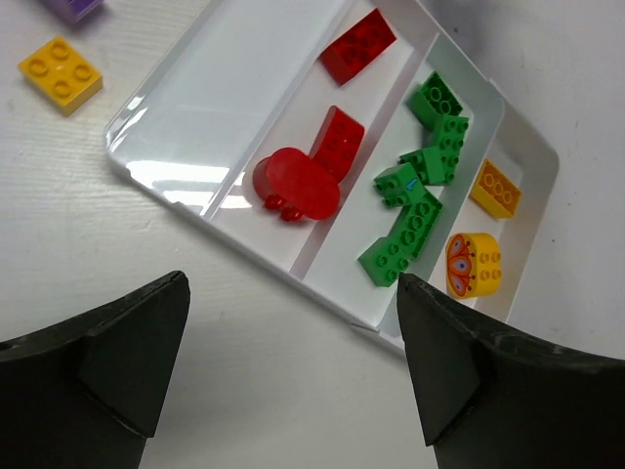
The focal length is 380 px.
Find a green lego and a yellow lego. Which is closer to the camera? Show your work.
Green lego: at (383, 261), depth ≈ 32.6 cm
Yellow lego: at (57, 70), depth ≈ 22.7 cm
Compare the depths: 22.7 < 32.6
Closer: yellow lego
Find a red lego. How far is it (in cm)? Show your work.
Position in the image: (369, 36)
Endpoints: (346, 32), (370, 62)
Size in the image = √((370 - 346)² + (62 - 32)²) = 38 px
Actual size ≈ 3.1 cm
Depth = focal length × actual size / size in the image = 380 × 3.1 / 38 = 31.0 cm
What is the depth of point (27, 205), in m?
0.235
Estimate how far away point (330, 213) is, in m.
0.291
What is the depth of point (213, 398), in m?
0.284
